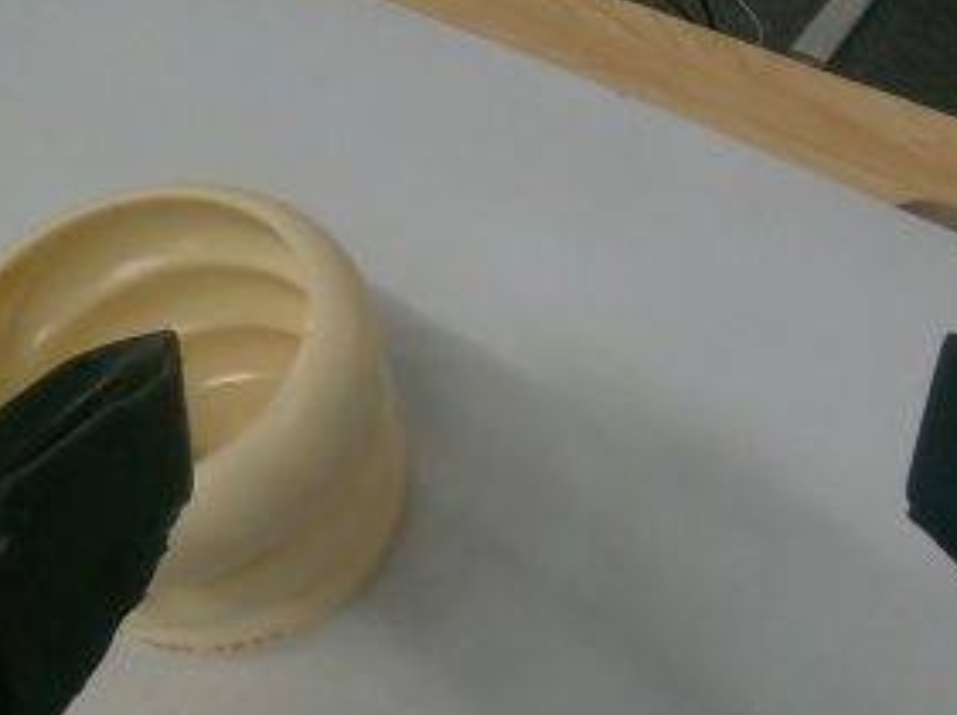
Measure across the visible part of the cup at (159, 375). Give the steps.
Physical size ≈ 12.7 cm
Opposite edges: (9, 252), (383, 559)
Size in pixels = √((383 - 9)² + (559 - 252)²) = 484 px
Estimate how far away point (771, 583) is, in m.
0.22
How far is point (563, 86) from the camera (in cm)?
35.0
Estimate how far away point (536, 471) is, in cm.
24.4
